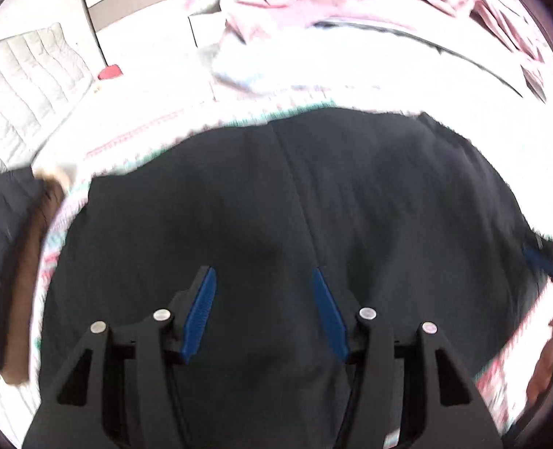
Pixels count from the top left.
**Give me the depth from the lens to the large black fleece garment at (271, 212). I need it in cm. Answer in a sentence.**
The range from the camera to the large black fleece garment at (271, 212) is 21.8 centimeters.

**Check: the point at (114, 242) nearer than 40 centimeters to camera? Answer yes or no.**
yes

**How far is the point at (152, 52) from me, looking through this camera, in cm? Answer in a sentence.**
Looking through the camera, the point at (152, 52) is about 123.4 centimeters away.

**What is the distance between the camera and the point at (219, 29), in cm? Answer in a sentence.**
From the viewpoint of this photo, the point at (219, 29) is 124.8 centimeters away.

